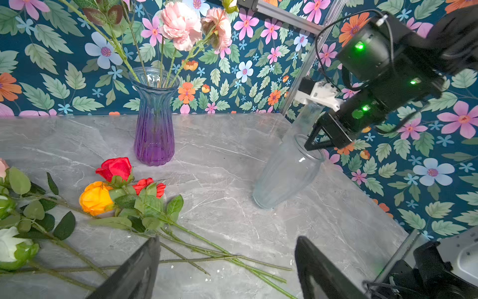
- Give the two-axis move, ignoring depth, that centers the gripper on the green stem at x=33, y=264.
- 307 mm to the left and 178 mm down
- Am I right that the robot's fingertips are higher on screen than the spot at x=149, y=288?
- Yes
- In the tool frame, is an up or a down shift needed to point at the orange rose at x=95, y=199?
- Down
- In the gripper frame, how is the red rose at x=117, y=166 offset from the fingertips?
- 223 mm to the left, 88 mm down and 230 mm forward
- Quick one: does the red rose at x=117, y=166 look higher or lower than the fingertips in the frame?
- Higher
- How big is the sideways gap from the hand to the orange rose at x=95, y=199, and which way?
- 254 mm to the left
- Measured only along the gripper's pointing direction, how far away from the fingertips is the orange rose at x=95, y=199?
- Roughly 188 mm
